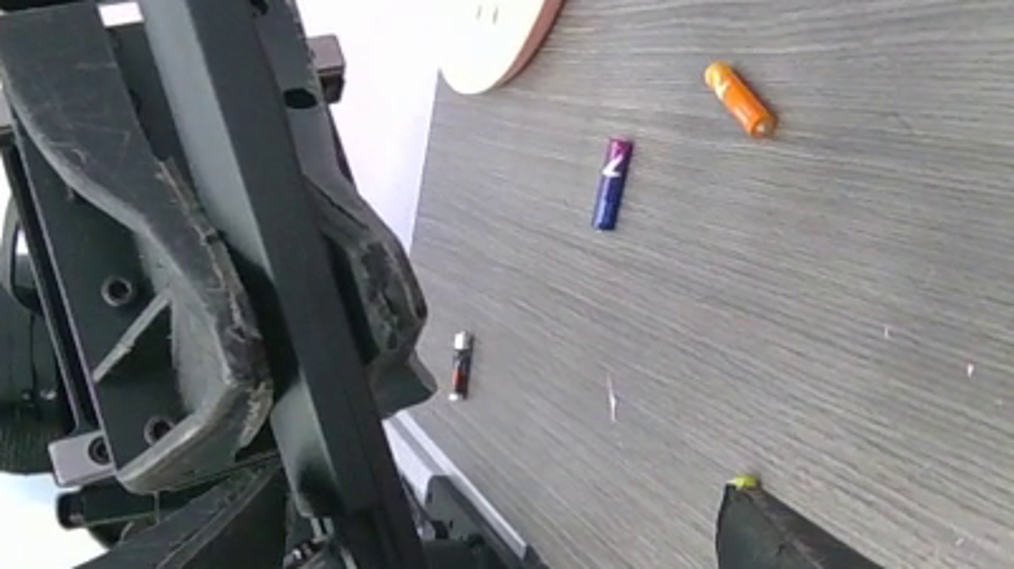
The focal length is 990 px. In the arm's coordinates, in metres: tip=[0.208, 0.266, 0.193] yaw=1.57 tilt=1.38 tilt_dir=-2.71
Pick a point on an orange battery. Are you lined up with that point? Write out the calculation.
Orange battery: at (734, 94)
Spot straight below the gripper: (498, 498)
Error right in the image ≈ -0.138 m, after correcting for the viewing angle (in raw pixels, the point is right of the landing spot)
Error up in the image ≈ 0.172 m
Image right, in the arm's axes = (cos(yaw), sin(yaw)) = (cos(1.57), sin(1.57)) = (0.001, 1.000)
Image up, in the arm's axes = (-sin(yaw), cos(yaw)) = (-1.000, 0.001)
Move = error right × image right + error up × image up = -0.138 × (0.001, 1.000) + 0.172 × (-1.000, 0.001) = (-0.172, -0.138) m
New position = tip + move = (0.208, 0.266) + (-0.172, -0.138) = (0.036, 0.128) m
Distance to move = √((-0.172)² + (-0.138)²) = 0.221 m
Lined up (within 0.02 m)? 0.221 ≥ 0.02, so no
